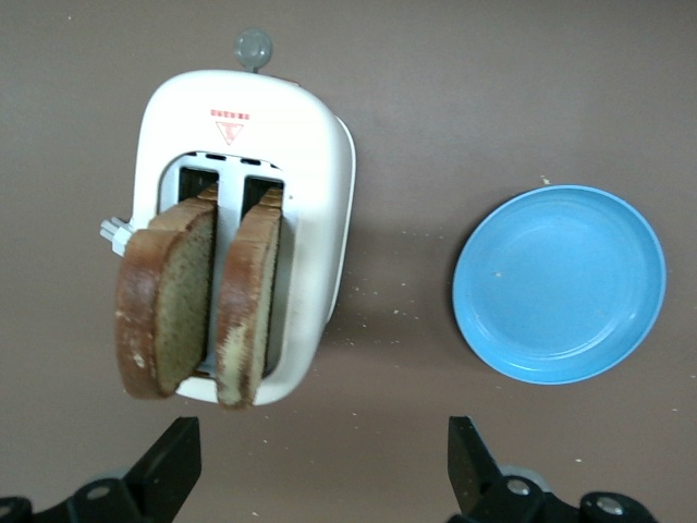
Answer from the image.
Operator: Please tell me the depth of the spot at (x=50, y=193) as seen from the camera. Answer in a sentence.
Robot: The distance between the lens and the spot at (x=50, y=193) is 42.7 cm.
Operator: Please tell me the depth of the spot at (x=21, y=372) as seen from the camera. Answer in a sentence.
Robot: The distance between the lens and the spot at (x=21, y=372) is 47.5 cm.
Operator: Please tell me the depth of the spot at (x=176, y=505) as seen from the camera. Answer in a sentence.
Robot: The distance between the lens and the spot at (x=176, y=505) is 13.1 cm.
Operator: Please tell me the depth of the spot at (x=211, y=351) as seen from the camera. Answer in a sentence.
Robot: The distance between the lens and the spot at (x=211, y=351) is 28.8 cm.
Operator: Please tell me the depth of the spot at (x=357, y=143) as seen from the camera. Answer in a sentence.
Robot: The distance between the lens and the spot at (x=357, y=143) is 40.5 cm.
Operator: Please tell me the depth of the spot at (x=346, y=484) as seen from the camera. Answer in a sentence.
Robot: The distance between the lens and the spot at (x=346, y=484) is 48.7 cm.
